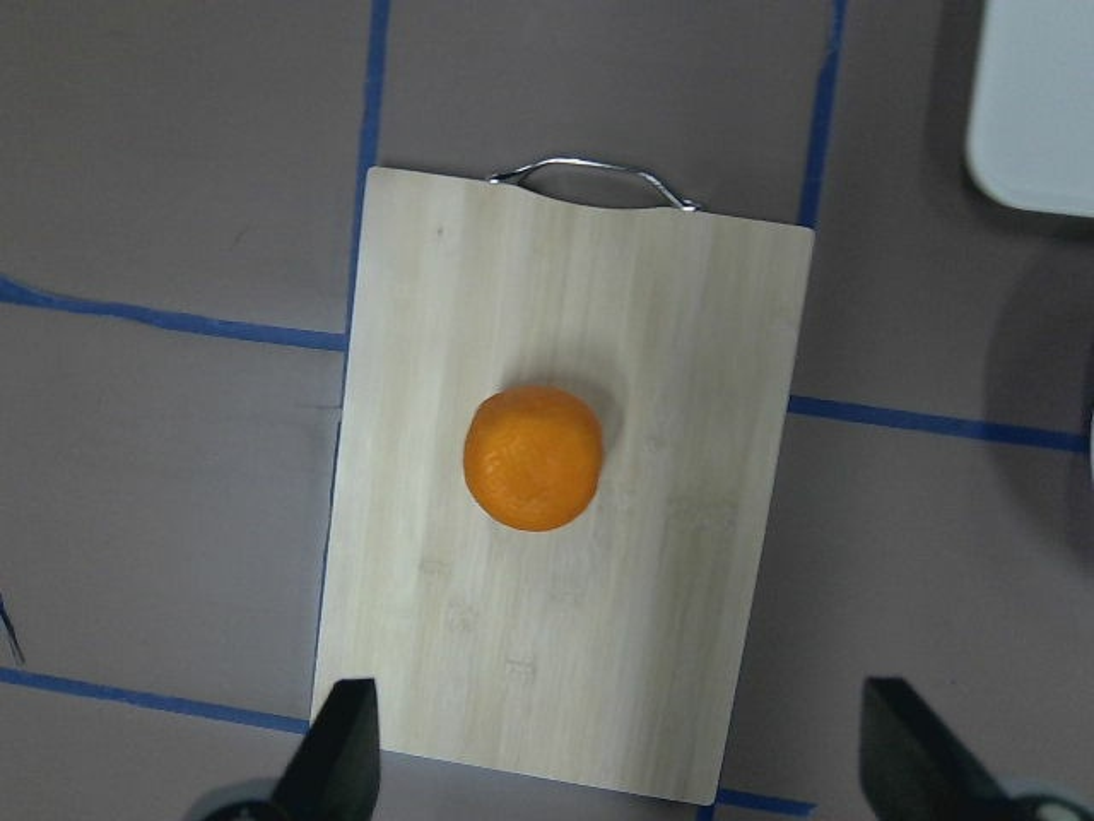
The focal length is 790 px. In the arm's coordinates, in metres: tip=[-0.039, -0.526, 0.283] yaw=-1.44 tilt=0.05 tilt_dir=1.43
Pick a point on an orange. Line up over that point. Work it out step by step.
Orange: at (534, 448)
Where the gripper would land: (602, 466)
Error right in the image ≈ -0.033 m
Error up in the image ≈ 0.019 m
Image right, in the arm's axes = (cos(yaw), sin(yaw)) = (cos(-1.44), sin(-1.44)) = (0.130, -0.991)
Image up, in the arm's axes = (-sin(yaw), cos(yaw)) = (0.991, 0.130)
Move = error right · image right + error up · image up = -0.033 · (0.130, -0.991) + 0.019 · (0.991, 0.130) = (0.015, 0.035) m
Goal = tip + move = (-0.039, -0.526) + (0.015, 0.035) = (-0.024, -0.491) m
Distance to move = √(0.015² + 0.035²) = 0.038 m
Lined up already (within 0.02 m)? 0.038 ≥ 0.02, so no
